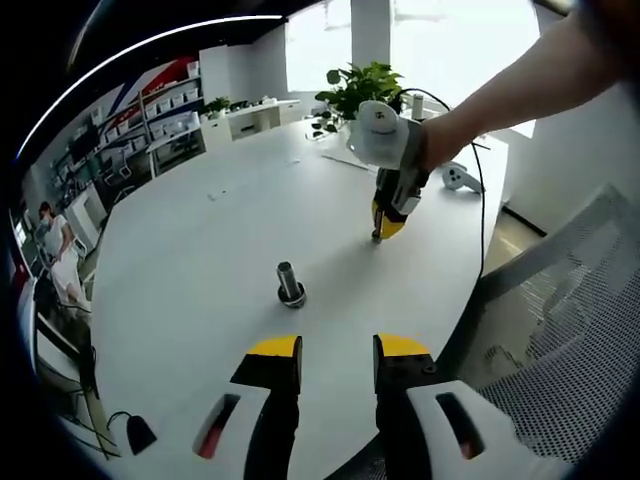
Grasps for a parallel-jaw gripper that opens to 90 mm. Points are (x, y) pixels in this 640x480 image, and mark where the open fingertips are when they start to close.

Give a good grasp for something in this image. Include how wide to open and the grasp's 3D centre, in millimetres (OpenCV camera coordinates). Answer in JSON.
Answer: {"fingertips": [[274, 288], [304, 279]], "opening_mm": 40, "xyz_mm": [-54, 51, 253]}

